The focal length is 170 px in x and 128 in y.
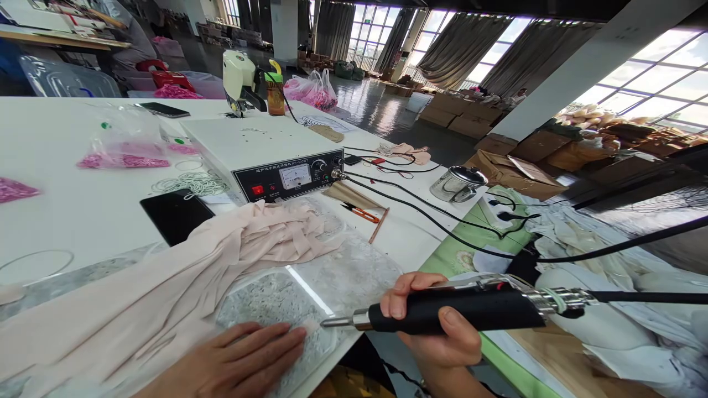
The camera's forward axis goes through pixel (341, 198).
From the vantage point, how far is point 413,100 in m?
6.53

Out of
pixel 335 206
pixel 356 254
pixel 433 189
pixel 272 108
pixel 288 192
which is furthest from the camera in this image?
pixel 272 108

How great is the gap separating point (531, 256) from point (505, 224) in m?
0.14

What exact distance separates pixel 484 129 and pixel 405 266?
6.61 m

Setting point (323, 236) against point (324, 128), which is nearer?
point (323, 236)

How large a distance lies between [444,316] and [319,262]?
191 mm

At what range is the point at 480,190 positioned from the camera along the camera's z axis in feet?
2.17

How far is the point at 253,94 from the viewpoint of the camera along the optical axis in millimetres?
553

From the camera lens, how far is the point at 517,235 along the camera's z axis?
59.0 centimetres

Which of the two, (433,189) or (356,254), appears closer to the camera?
(356,254)

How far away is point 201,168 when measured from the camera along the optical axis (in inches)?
17.07

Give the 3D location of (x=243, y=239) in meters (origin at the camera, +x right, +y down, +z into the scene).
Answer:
(-0.138, 0.076, 0.245)

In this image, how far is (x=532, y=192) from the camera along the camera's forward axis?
3.093 ft

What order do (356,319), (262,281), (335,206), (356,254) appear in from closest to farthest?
(356,319) < (262,281) < (356,254) < (335,206)

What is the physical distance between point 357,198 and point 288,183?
0.18m

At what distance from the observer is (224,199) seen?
368 millimetres

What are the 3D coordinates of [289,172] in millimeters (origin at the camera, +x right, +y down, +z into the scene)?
(-101, -70, 343)

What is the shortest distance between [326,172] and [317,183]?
0.04 meters

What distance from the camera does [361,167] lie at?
0.58m

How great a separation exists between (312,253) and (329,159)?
0.27 m

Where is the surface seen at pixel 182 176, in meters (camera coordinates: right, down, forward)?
(-0.358, -0.069, 0.392)

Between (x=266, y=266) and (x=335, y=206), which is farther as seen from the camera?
(x=335, y=206)

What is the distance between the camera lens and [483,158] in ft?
3.46
